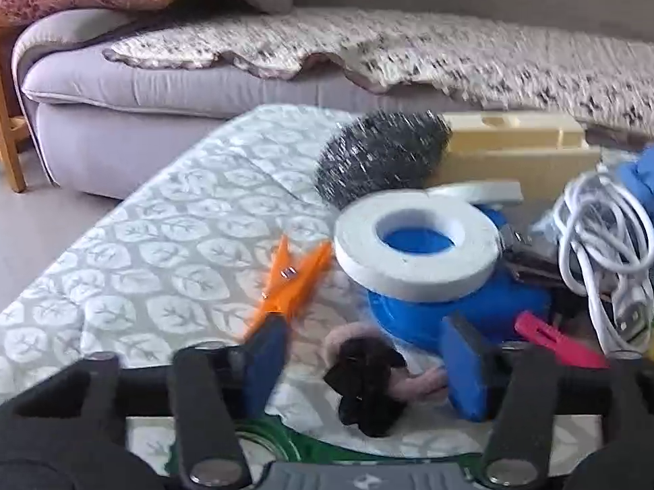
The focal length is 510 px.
> Looking at the gripper camera image, is the white tape roll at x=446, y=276 narrower than 2.2cm?
no
> Would moving the white tape roll left or right bring it to the horizontal centre of the image?
left
> Which side of the image would the orange clothespin move toward on its way to the white tape roll, the left or the right?
right
